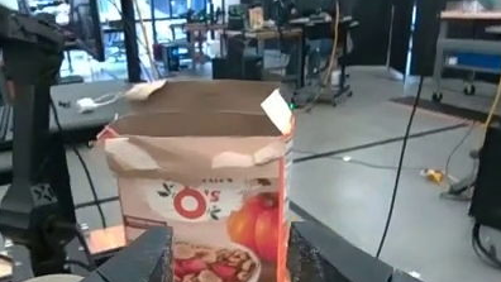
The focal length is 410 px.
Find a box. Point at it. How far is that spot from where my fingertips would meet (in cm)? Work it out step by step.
Where the fingertips would meet: at (236, 233), depth ~ 10.9 cm
Box: at (197, 146), depth ~ 42.6 cm
Forward = object depth - fingertip depth = 42.6 - 10.9 = 31.7 cm
Right of the fingertips ~ -0.9 cm
Down from the fingertips ~ -3.7 cm
Distance = sqrt(forward**2 + right**2 + down**2) = sqrt(31.7**2 + (-0.9)**2 + (-3.7)**2) = 31.9 cm
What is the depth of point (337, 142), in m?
3.68
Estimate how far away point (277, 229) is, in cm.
47.0
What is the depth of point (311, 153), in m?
3.48
